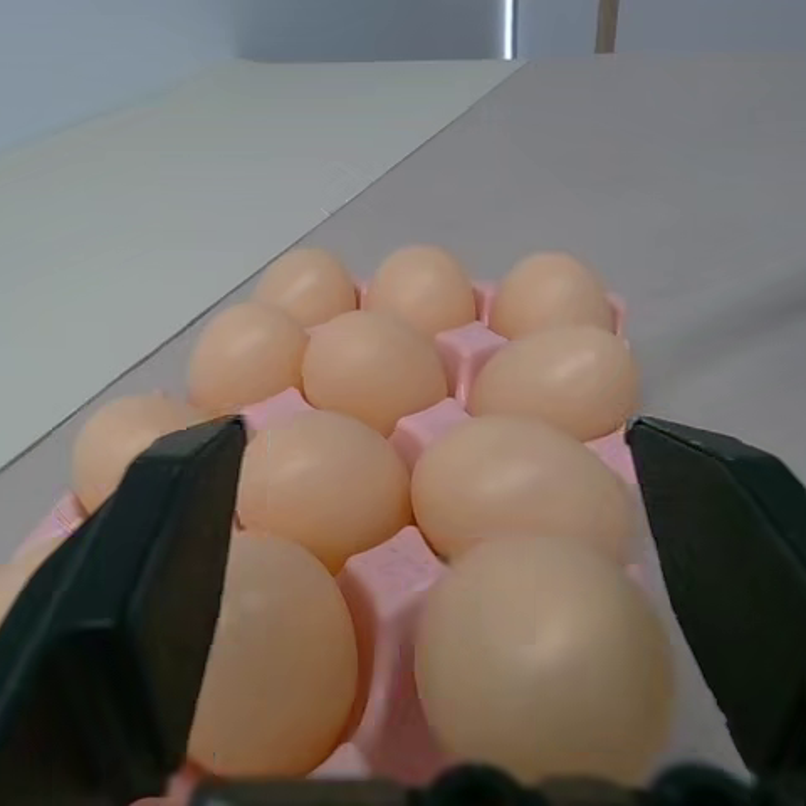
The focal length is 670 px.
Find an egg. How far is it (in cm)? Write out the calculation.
Pixel: (371, 370)
Edges: (309, 344), (443, 397)
Size in the image = sqrt((443 - 309)^2 + (397 - 344)^2) = 144 px
True size: about 3.9 cm
Distance = focal length * true size / size in the image = 670 * 3.9 / 144 = 18.1 cm
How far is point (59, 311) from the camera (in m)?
0.33
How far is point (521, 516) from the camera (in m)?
0.12
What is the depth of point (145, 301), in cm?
32.4
